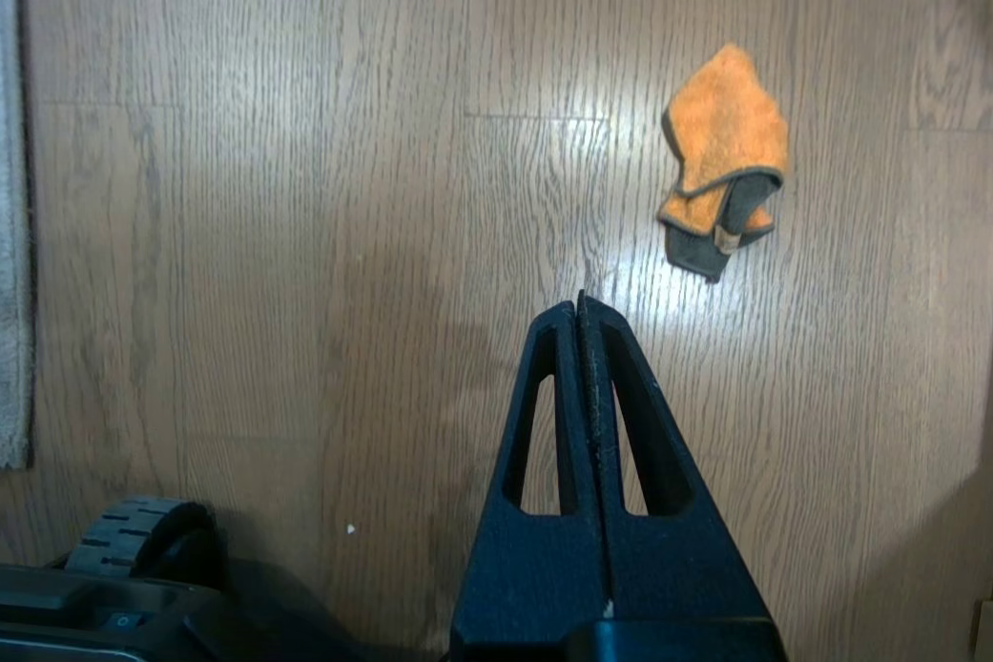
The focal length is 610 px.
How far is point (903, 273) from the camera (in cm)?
52.8
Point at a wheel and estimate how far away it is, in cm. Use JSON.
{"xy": [155, 537], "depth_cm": 47.4}
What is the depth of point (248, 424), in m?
0.56
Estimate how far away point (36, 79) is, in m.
0.55
